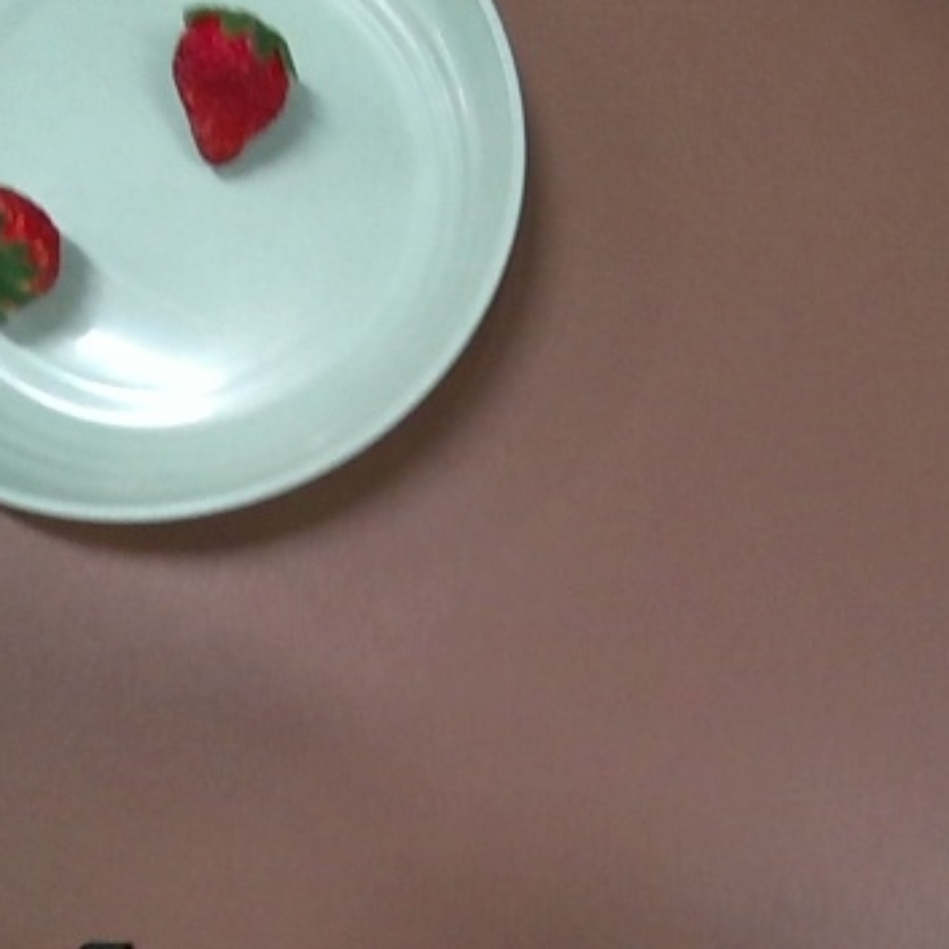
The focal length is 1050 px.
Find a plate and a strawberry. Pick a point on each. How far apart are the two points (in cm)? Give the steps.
Plate: at (248, 315), depth: about 28.3 cm
Strawberry: at (229, 55), depth: about 26.3 cm
Gap in the image plane: about 6.1 cm
Depth gap = 28.3 - 26.3 = 2.0 cm
Total distance = sqrt(gap in the image plane^2 + depth gap^2) = sqrt(6.1^2 + 2.0^2) = 6.4 cm
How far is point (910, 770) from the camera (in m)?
0.29
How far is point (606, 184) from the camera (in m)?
0.30
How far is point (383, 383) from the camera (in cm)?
27.1
